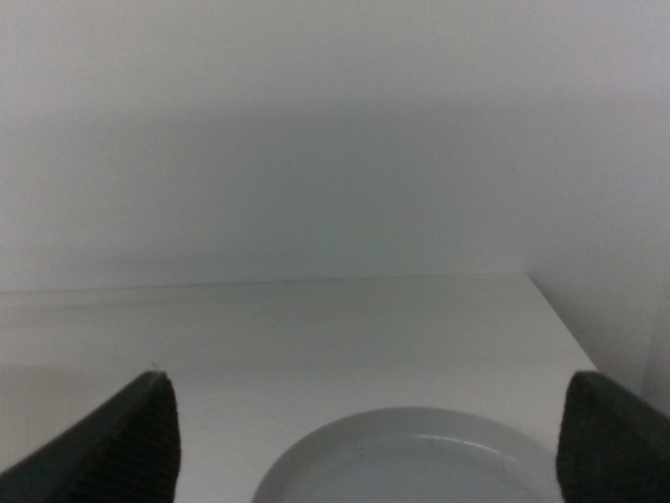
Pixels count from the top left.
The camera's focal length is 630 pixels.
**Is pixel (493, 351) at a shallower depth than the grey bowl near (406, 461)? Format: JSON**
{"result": false}

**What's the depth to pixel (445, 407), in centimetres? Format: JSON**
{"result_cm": 45.1}

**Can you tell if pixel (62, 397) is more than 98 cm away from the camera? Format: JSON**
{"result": false}

